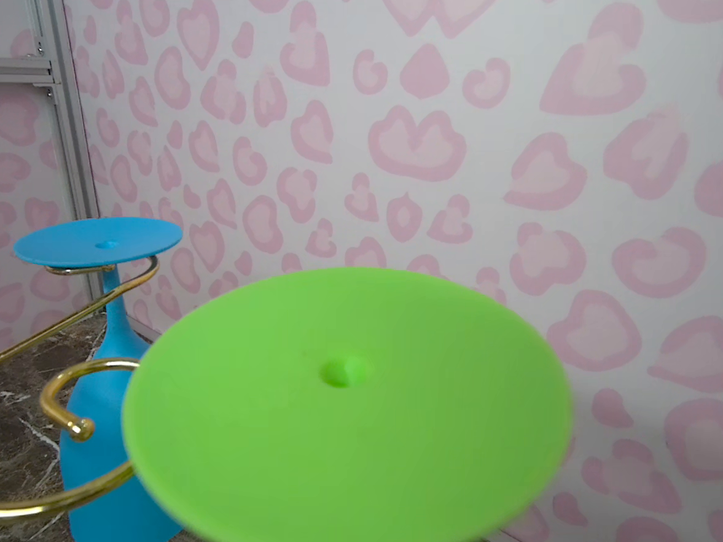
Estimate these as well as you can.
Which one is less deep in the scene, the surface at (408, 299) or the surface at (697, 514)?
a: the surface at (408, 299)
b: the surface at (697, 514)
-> a
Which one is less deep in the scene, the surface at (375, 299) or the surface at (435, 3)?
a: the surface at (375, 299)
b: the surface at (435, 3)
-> a
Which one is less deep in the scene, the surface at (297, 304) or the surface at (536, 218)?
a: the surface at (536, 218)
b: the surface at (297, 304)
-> b
